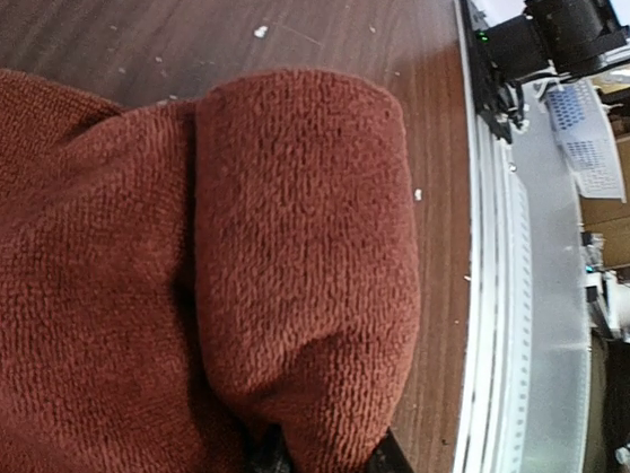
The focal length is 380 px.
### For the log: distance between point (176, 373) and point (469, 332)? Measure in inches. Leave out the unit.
7.4

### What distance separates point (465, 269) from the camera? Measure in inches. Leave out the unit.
8.9

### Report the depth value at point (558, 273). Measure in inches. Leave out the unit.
16.2

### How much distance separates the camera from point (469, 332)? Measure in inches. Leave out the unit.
8.5

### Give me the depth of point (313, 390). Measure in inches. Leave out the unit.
2.8

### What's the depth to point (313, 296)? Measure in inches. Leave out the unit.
2.9

